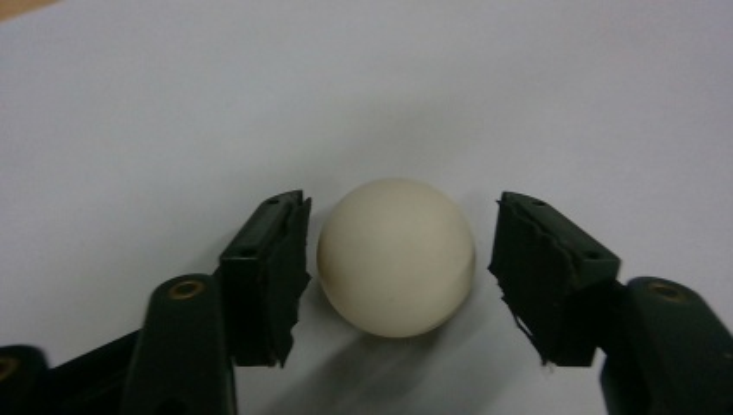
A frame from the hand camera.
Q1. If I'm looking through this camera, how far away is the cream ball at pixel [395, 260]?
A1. 80 millimetres

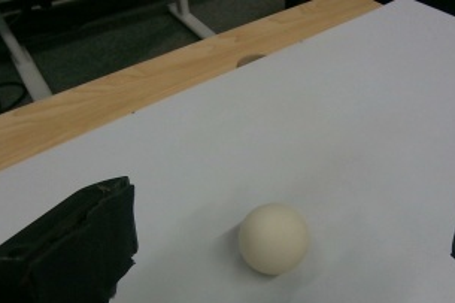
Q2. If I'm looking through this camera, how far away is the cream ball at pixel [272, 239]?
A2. 167 millimetres

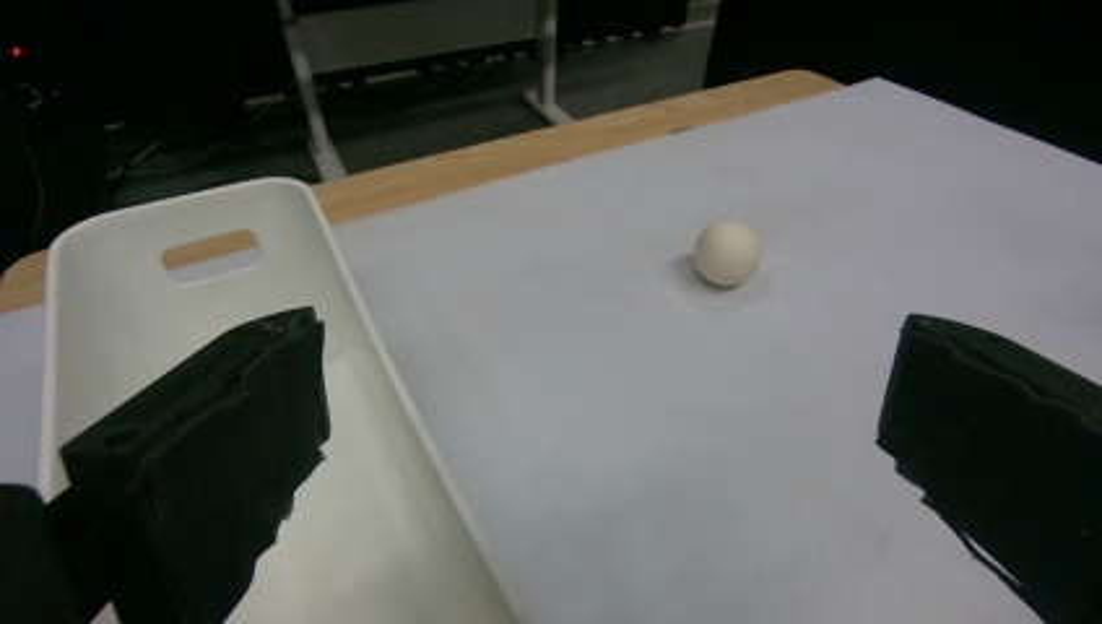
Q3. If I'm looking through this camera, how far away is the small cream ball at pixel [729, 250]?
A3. 329 millimetres

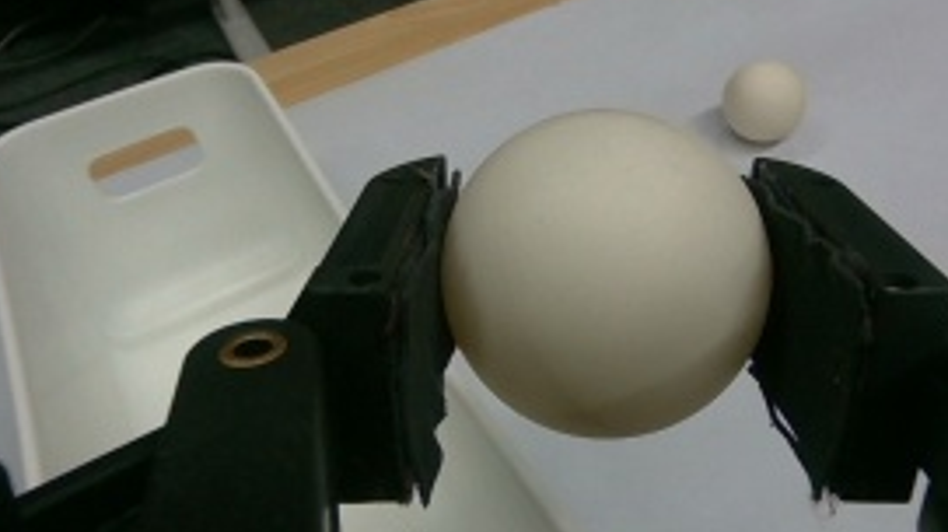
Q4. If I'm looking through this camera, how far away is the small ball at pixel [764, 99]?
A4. 359 millimetres

